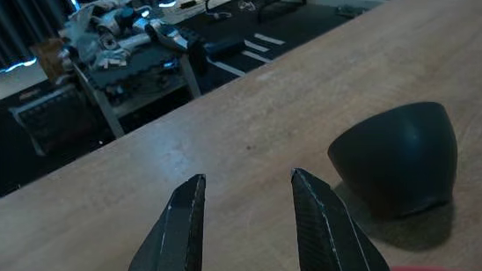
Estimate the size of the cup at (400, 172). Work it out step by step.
Real span ≈ 7.7 cm
Edge pixels: (380, 112), (415, 214)
Apparent span = sqrt((415 - 380)^2 + (214 - 112)^2) = 108 px
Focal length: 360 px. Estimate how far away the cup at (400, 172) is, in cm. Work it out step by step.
Distance from the camera = focal length * real span / apparent span = 360 * 7.7 / 108 = 25.7 cm
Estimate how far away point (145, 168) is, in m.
0.438
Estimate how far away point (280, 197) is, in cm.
33.6
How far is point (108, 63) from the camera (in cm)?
164.7
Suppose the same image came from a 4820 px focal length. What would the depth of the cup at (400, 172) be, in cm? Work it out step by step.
Distance from the camera = focal length * real span / apparent span = 4820 * 7.7 / 108 = 343.6 cm
